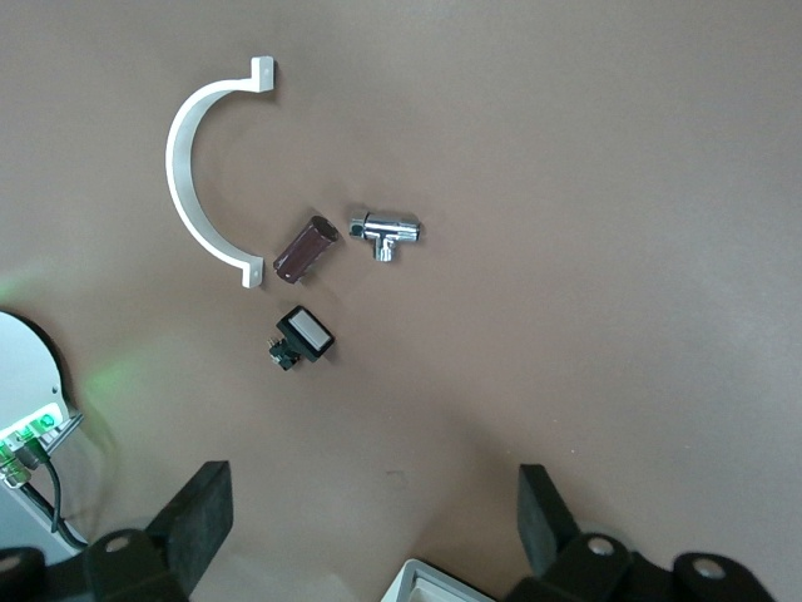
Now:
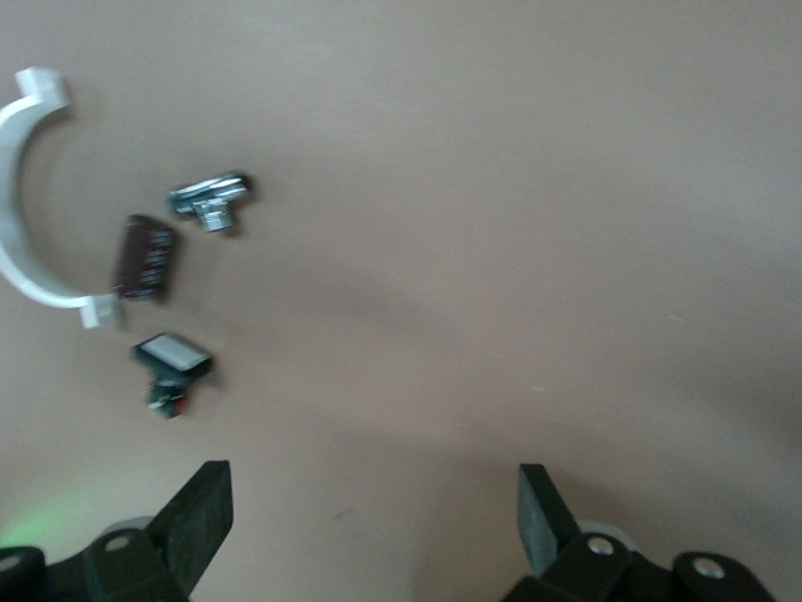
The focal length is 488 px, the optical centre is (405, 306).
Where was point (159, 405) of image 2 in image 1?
[281, 359]
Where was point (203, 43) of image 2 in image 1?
[426, 100]
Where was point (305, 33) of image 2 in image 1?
[519, 137]
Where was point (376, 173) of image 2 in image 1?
[527, 269]
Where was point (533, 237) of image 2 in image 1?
[621, 361]
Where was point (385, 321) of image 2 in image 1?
[485, 369]
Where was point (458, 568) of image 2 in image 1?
[463, 531]
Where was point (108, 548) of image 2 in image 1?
on the gripper
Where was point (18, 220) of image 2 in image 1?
[192, 163]
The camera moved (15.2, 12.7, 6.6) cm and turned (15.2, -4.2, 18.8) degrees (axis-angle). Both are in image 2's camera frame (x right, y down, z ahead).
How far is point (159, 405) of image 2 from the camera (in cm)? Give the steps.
In image 1: (281, 359)
Lens distortion: small
With the camera's turn undone = (281, 359) rotated by (-15.2, 4.2, -18.8) degrees = (357, 528)
Parallax in x = 357 - 159 = 198 px
Pixels from centre = 357 - 405 = -48 px
Depth = (focal length * move right - pixels from centre * move ahead) / parallax = (488 * 15.2 - (-48) * 6.6) / 198 = (7417.6 - (-316.8)) / 198 = 7734.4 / 198 = 39.1 cm
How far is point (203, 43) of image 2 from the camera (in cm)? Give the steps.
In image 1: (426, 100)
Lens distortion: small
With the camera's turn undone = (426, 100) rotated by (-15.2, 4.2, -18.8) degrees = (416, 236)
Parallax in x = 416 - 203 = 213 px
Pixels from centre = 416 - 405 = 11 px
Depth = (focal length * move right - pixels from centre * move ahead) / parallax = (488 * 15.2 - 11 * 6.6) / 213 = (7417.6 - 72.6) / 213 = 7345 / 213 = 34.5 cm
